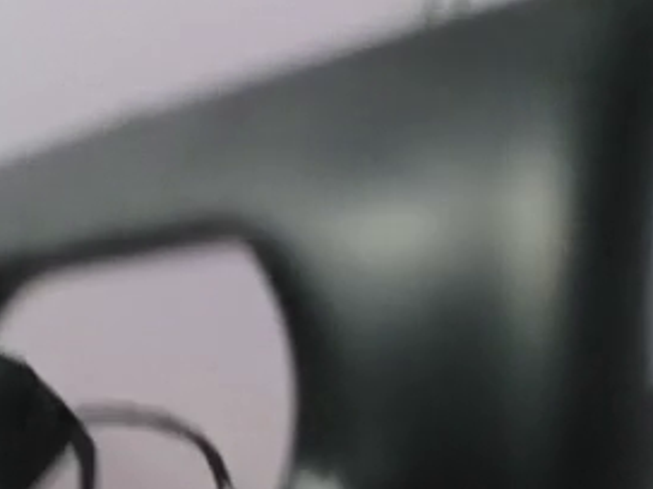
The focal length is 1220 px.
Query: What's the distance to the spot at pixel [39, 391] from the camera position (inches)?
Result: about 20.6 inches
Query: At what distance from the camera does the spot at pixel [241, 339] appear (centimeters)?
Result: about 84.2 centimeters
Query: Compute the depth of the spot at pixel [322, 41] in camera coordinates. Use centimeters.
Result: about 83.7 centimeters
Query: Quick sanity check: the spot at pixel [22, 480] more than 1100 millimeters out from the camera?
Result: nope
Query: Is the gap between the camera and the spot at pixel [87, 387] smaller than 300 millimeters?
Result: nope
